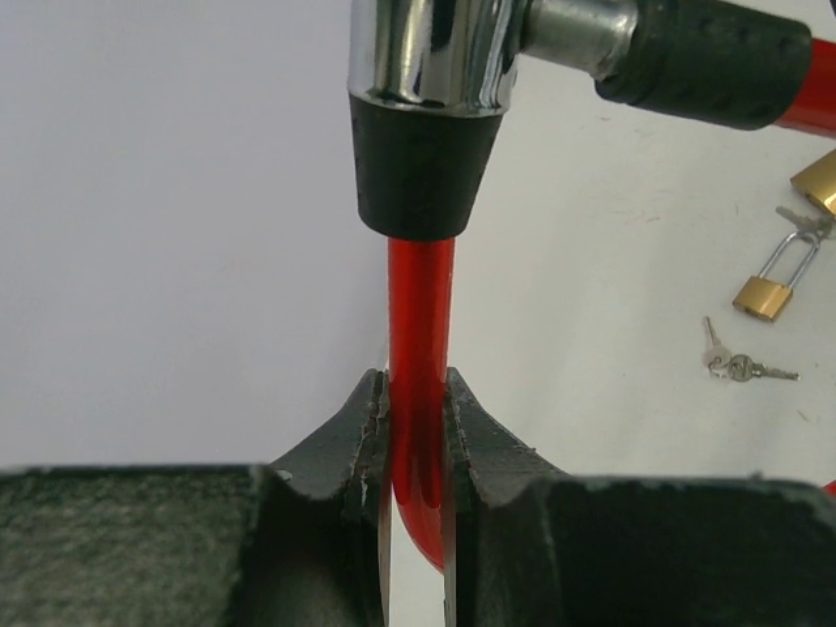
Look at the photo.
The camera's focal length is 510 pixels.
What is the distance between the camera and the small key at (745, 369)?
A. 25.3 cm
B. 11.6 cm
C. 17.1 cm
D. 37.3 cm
D
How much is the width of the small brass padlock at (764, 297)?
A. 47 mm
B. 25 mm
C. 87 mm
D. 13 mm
B
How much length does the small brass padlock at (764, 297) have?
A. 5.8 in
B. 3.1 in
B
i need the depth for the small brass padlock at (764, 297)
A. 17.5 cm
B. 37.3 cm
B
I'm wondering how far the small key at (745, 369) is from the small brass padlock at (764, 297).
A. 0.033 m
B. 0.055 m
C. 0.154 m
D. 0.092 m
B
